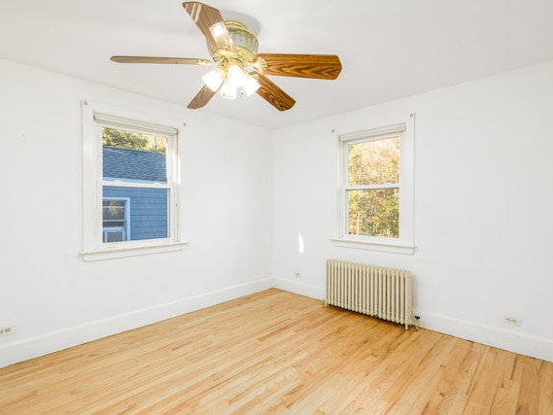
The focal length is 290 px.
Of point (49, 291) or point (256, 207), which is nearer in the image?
point (49, 291)

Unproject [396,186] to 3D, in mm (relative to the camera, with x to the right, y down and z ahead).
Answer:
(1374, -245, 3289)

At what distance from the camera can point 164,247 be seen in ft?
11.0

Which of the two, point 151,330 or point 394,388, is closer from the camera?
point 394,388

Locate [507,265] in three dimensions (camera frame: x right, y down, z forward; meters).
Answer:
(2.07, 0.52, 2.54)

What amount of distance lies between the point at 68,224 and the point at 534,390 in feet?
13.0

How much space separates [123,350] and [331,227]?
2.62 metres

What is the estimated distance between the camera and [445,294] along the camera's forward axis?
289 cm

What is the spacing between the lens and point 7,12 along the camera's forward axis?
1827 millimetres

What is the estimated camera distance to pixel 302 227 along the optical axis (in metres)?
4.17

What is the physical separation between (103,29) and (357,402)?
3006mm

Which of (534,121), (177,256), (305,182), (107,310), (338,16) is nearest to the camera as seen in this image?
(338,16)

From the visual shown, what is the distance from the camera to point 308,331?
2.97 m

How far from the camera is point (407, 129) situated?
3.12m

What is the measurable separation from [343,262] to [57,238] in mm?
2967

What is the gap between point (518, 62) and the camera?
234 centimetres

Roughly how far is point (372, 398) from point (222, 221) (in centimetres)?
267

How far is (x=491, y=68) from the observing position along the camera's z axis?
96.2 inches

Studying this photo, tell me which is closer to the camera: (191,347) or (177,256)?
(191,347)

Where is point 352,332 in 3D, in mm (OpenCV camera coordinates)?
(775, 1276, 2931)

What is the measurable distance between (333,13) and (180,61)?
1.00m

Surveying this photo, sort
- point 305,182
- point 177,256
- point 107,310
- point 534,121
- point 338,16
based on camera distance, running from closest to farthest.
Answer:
point 338,16 < point 534,121 < point 107,310 < point 177,256 < point 305,182

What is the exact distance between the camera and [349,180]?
3.79 metres
